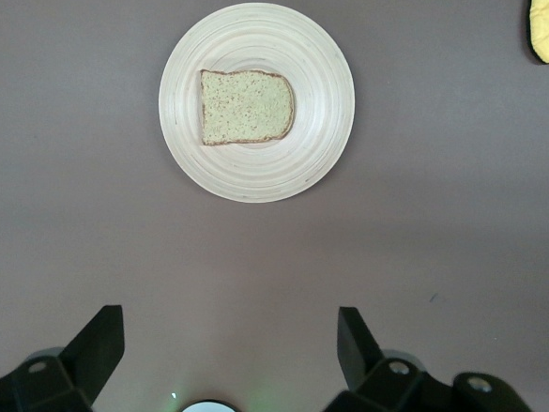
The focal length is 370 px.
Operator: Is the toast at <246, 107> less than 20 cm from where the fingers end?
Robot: Nope.
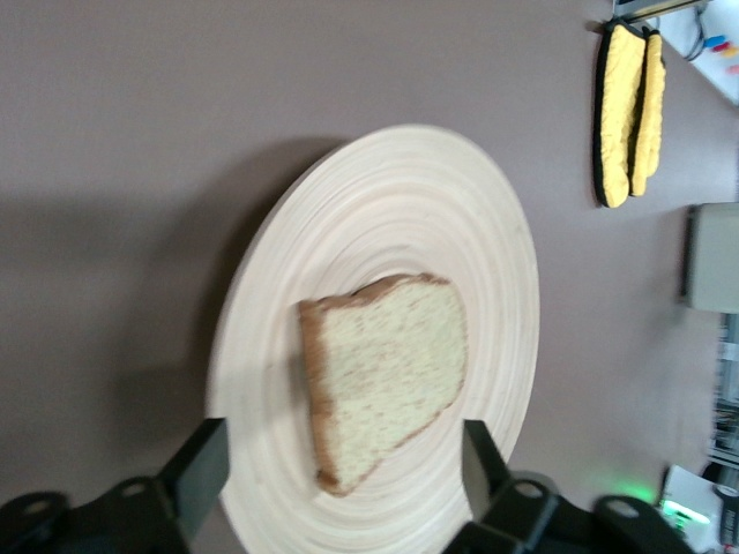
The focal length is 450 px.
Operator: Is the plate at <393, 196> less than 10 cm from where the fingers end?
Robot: Nope.
